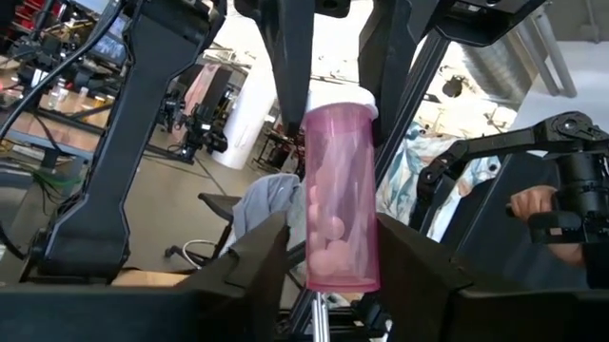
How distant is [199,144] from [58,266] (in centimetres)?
124.6

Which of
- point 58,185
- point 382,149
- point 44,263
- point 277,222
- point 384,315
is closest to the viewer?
point 277,222

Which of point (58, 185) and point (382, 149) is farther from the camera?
point (58, 185)

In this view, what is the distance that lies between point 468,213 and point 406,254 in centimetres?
254.0

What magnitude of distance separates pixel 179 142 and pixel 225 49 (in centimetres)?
326.3

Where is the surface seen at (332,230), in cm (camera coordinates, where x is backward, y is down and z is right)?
(-9.8, 1.8, 0.8)

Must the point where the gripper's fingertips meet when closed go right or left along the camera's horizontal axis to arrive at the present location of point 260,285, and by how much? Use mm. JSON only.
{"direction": "left", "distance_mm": 20}

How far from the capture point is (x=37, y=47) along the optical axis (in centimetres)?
108.4

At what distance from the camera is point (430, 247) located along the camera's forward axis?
3.04 inches

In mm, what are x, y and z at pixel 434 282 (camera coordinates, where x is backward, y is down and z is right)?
(-65, 23, 27)

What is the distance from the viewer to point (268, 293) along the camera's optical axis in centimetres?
7.1

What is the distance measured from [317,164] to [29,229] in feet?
7.395

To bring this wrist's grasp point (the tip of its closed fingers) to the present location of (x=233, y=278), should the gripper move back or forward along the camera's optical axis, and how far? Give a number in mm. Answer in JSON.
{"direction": "back", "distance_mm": 49}

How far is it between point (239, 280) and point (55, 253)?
1.170ft

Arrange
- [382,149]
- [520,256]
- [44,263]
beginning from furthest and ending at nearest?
[520,256] > [382,149] > [44,263]

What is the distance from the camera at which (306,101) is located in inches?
4.34

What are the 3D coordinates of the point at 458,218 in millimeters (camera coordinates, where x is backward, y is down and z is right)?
(-2348, 341, 1161)

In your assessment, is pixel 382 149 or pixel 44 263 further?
pixel 382 149

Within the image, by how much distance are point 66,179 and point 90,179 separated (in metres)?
2.410

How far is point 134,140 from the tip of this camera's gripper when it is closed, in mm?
307

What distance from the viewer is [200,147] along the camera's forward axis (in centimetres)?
152.5

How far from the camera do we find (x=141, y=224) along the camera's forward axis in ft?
7.344

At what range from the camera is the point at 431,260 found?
7.0 centimetres

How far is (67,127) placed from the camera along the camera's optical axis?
1.219 m

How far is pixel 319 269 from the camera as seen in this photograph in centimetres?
9.6

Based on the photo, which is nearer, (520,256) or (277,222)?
(277,222)

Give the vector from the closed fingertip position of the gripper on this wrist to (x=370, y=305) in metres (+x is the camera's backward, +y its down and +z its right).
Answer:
(-0.606, 0.289, 0.139)
